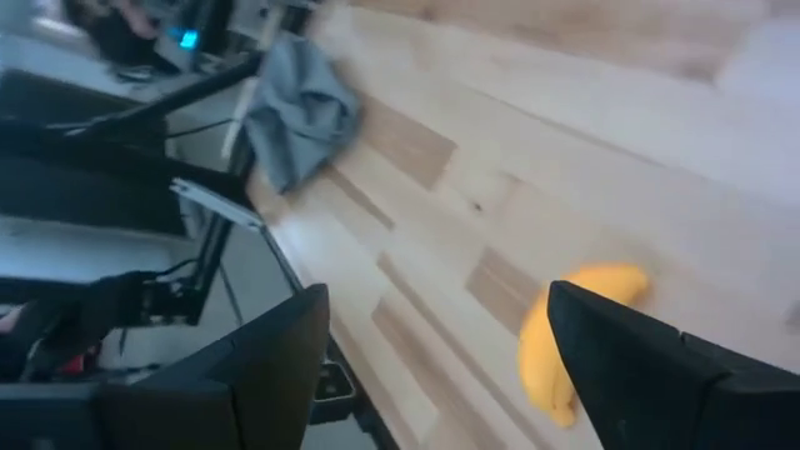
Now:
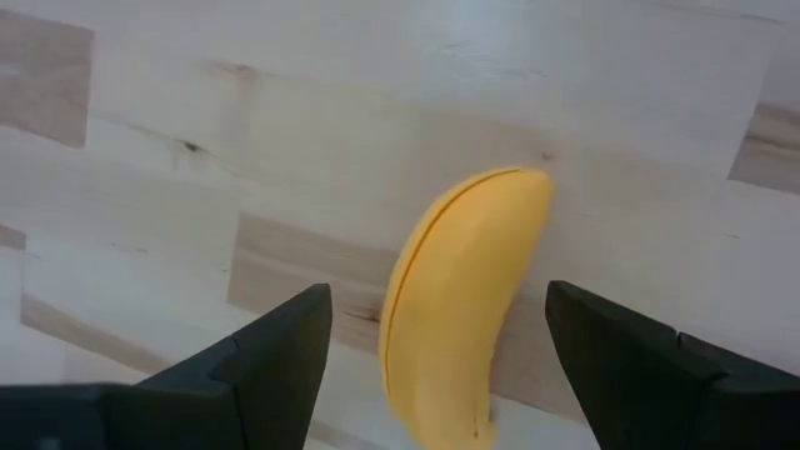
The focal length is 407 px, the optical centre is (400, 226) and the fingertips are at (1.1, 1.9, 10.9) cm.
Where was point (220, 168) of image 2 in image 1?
[487, 221]
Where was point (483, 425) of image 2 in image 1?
[556, 406]
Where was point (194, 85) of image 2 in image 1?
[490, 180]
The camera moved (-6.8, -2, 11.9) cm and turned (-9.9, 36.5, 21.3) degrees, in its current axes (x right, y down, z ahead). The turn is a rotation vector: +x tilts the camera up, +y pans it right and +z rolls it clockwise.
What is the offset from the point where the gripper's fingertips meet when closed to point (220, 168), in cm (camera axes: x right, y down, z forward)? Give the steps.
Match in image 1: (487, 221)
Lens distortion: small
Without the rotation = (487, 221) rotated by (9.9, -36.5, -21.3) degrees = (196, 164)
Disparity in x = 196 - 220 = -24 px
Pixels from centre = 196 - 400 = -204 px
Depth = (focal length * move right - pixels from centre * move ahead) / disparity = (407 * (-6.8) - (-204) * 11.9) / (-24) = (-2767.6 - (-2427.6)) / (-24) = -340 / (-24) = 14.2 cm
Right of the camera = (x - centre x) * depth / focal length = (220 - 400) * 14.2 / 407 = -6.3 cm
Down from the camera = (y - centre y) * depth / focal length = (168 - 226) * 14.2 / 407 = -2.0 cm
Offset = (right, down, depth) - fingertips = (-6.3, -2.0, 14.2) - (1.1, 1.9, 10.9) = (-7.4, -3.9, 3.3) cm
Would closing now pinch that exact spot? no
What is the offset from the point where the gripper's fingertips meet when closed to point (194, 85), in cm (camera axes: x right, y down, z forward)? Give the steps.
Match in image 1: (490, 180)
Lens distortion: small
Without the rotation = (490, 180) rotated by (9.9, -36.5, -21.3) degrees = (180, 118)
Disparity in y = 118 - 85 = 33 px
Pixels from centre = 118 - 226 = -108 px
Depth = (focal length * move down - pixels from centre * move ahead) / disparity = (407 * (-2) - (-108) * 11.9) / 33 = (-814 - (-1285.2)) / 33 = 471.2 / 33 = 14.3 cm
Right of the camera ≈ -7.3 cm
Down from the camera ≈ -5.1 cm
Offset = (right, down, depth) - fingertips = (-7.3, -5.1, 14.3) - (1.1, 1.9, 10.9) = (-8.4, -7.0, 3.4) cm
Would closing now pinch that exact spot? no
